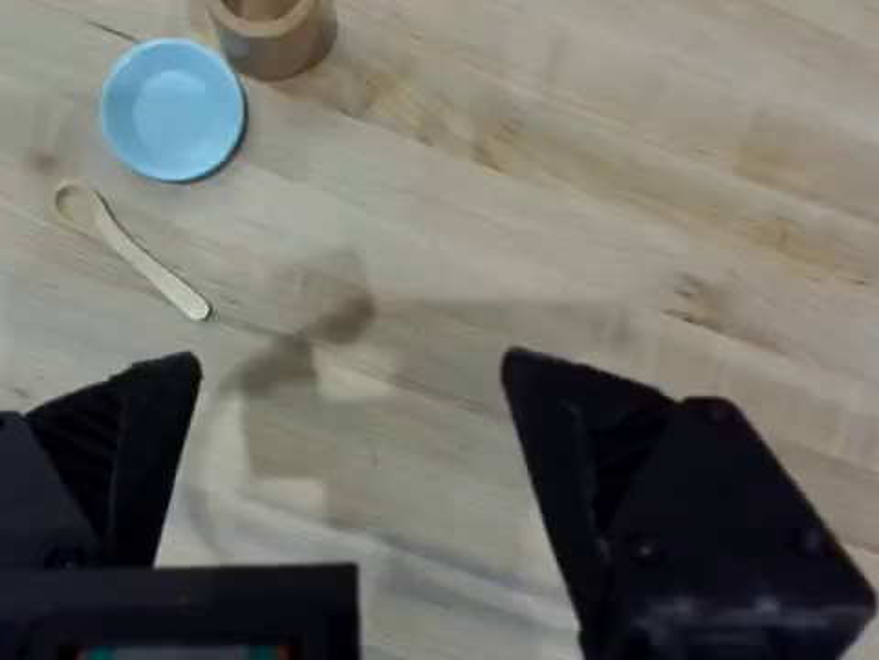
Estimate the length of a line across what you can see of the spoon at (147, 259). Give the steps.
Real size ~ 11.3 cm
Edge pixels: (56, 187), (211, 310)
Size in pixels = sqrt((211 - 56)**2 + (310 - 187)**2) = 198 px
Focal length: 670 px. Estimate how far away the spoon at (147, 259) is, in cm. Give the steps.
Depth = focal length * real size / size in pixels = 670 * 11.3 / 198 = 38.2 cm
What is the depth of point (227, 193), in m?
0.385
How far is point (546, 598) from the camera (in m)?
0.390
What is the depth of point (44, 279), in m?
0.381
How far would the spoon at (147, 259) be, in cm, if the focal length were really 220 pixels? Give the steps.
Depth = focal length * real size / size in pixels = 220 * 11.3 / 198 = 12.6 cm
